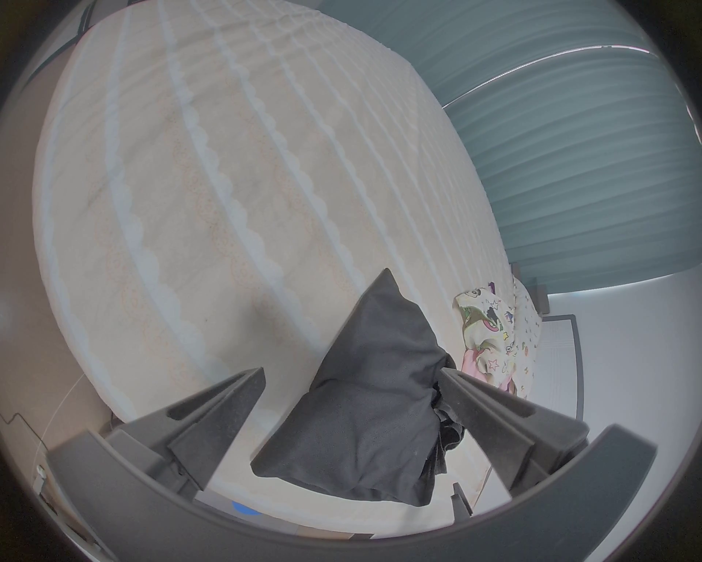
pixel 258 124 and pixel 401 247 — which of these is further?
pixel 401 247

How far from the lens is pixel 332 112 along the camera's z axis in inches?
8.44

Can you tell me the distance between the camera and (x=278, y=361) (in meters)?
0.14

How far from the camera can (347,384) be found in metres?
0.15

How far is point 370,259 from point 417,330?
105mm

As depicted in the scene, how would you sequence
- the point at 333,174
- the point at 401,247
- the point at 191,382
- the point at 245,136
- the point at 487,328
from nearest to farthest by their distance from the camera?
the point at 191,382 → the point at 245,136 → the point at 333,174 → the point at 401,247 → the point at 487,328

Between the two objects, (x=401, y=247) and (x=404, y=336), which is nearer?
(x=404, y=336)

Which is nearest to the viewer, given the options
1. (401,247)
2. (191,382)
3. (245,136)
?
(191,382)

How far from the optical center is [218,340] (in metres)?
0.11

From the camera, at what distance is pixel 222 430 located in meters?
0.05

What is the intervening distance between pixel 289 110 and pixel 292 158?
0.08 metres

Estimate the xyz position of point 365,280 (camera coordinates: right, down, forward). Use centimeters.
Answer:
(1.7, 0.0, 20.8)

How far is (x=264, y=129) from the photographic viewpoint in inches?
5.99

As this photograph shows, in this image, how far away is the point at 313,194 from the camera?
0.594 feet

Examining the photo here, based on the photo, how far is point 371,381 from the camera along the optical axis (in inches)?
6.52

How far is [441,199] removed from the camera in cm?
39.1

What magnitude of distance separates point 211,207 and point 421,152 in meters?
0.44

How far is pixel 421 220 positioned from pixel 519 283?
1.25 metres

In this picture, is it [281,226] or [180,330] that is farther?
[281,226]

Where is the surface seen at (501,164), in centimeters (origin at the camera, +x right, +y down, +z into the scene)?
(105.6, -81.0, 96.3)

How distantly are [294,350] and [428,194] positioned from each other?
0.37 m

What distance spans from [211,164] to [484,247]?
76.6cm

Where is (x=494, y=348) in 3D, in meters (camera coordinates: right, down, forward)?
(0.311, 0.145, 0.331)
